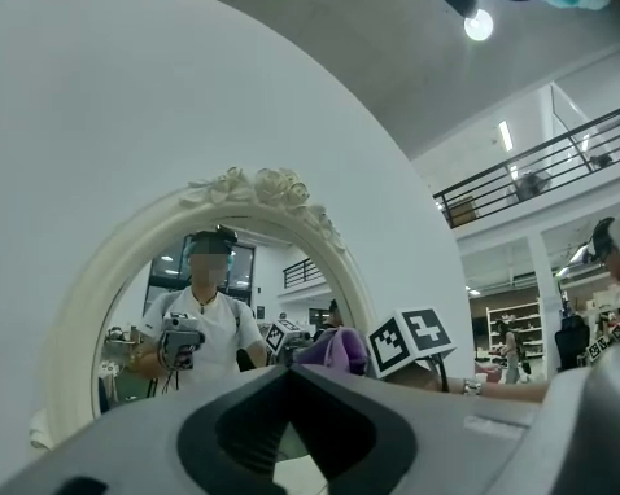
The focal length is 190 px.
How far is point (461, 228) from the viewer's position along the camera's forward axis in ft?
9.817

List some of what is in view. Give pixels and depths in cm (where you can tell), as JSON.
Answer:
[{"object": "mirror", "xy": [142, 333]}, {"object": "cloth", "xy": [331, 349], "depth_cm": 32.4}]

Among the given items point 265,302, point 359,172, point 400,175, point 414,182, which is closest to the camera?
point 359,172

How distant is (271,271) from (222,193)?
279.68 inches

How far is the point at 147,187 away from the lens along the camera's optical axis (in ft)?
0.680

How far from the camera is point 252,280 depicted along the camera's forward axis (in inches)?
265.40

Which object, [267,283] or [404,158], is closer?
[404,158]

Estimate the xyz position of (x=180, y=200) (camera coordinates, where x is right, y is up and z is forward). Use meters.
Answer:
(-0.169, 0.068, 0.227)

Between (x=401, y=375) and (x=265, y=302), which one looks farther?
(x=265, y=302)

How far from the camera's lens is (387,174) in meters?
0.803

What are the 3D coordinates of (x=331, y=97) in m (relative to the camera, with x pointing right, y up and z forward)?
(0.110, 0.663, 0.779)

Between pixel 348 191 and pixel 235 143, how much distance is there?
0.300 meters

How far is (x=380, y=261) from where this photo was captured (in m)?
0.496

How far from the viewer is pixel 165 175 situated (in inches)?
8.98

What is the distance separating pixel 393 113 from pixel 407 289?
4546 mm

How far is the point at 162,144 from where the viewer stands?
0.238m

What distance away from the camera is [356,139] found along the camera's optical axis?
72.5cm

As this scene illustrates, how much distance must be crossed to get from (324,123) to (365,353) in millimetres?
657
